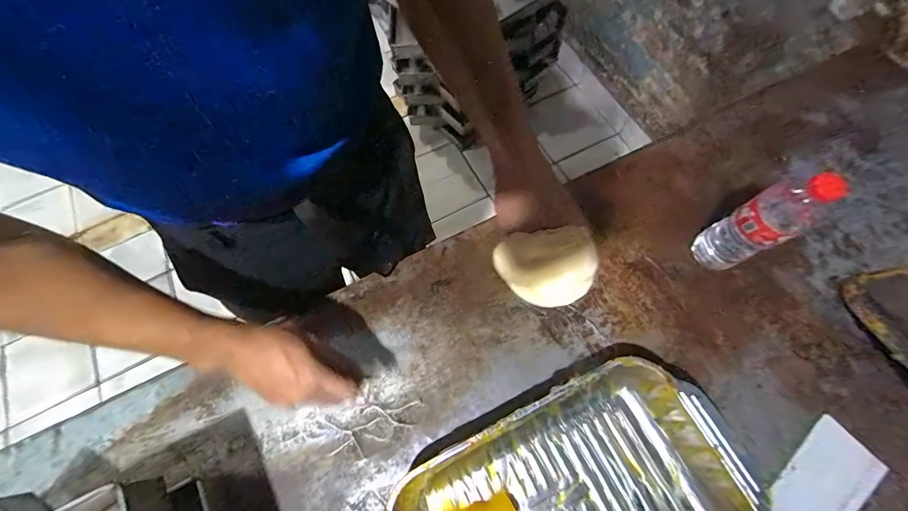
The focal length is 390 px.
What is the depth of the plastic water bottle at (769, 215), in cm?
52.5
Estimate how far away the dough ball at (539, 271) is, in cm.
34.9
